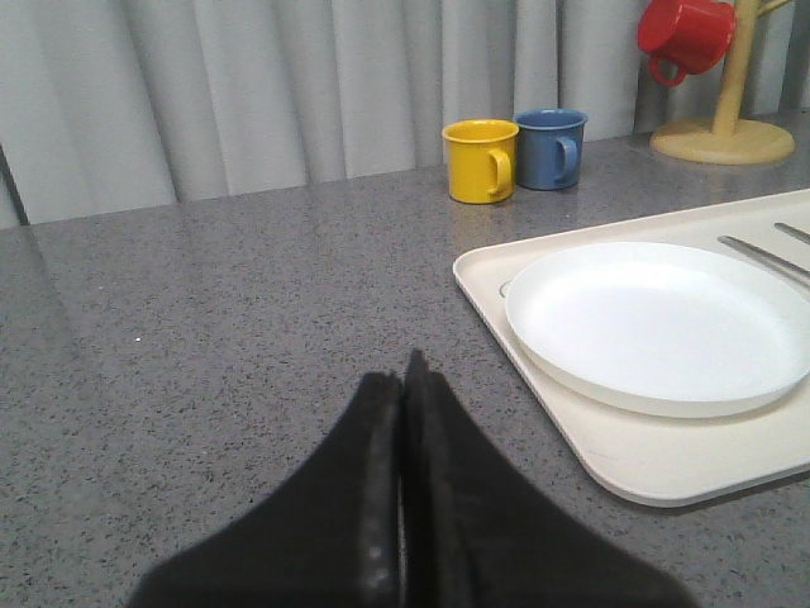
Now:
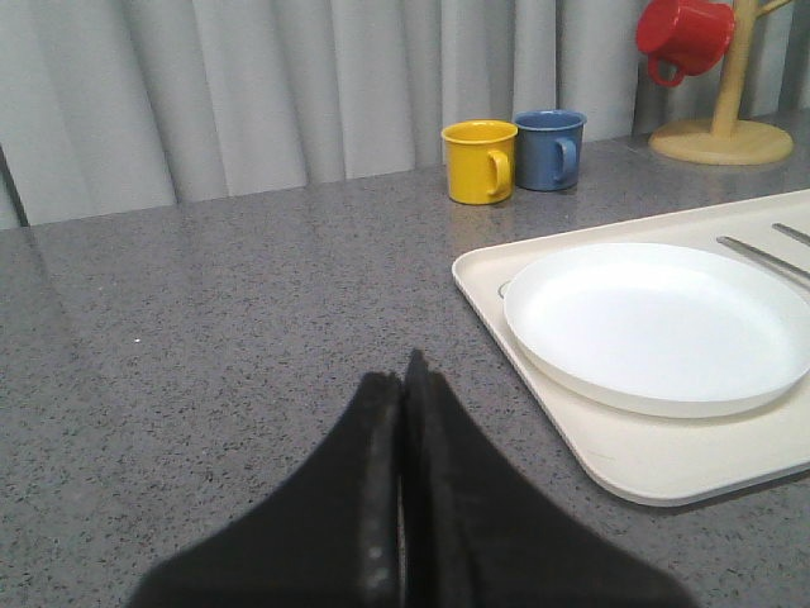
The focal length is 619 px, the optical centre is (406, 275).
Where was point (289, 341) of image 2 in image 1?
[289, 340]
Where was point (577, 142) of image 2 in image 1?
[578, 141]
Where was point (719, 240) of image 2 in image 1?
[720, 239]
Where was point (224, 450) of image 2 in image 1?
[225, 449]
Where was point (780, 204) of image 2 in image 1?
[781, 203]
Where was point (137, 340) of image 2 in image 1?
[137, 339]
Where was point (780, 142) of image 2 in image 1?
[781, 141]
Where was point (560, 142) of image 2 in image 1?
[561, 141]
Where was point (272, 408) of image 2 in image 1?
[273, 408]
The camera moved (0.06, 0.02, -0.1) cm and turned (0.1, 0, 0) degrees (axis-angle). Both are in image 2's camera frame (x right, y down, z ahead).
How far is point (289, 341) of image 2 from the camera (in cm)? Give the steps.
In image 1: (289, 340)
Lens distortion: small
Without the rotation = (289, 340) rotated by (-0.1, 0, 0) degrees = (289, 341)
Disparity in x = 289 - 289 = 0 px, too small to triangulate
Depth by eye: about 43.3 cm
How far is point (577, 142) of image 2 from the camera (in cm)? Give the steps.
In image 1: (578, 141)
Lens distortion: small
Without the rotation = (578, 141) rotated by (-0.1, 0, 0) degrees = (578, 142)
Disparity in x = 578 - 577 = 1 px, too small to triangulate
Depth by eye: about 63.1 cm
